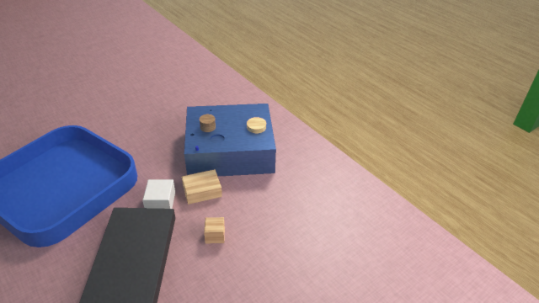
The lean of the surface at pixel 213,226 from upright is 89 deg.
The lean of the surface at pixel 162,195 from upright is 88 deg.
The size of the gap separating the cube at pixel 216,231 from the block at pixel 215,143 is 11.6cm.
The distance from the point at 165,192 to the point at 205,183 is 6.6cm.
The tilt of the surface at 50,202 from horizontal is 0 deg.
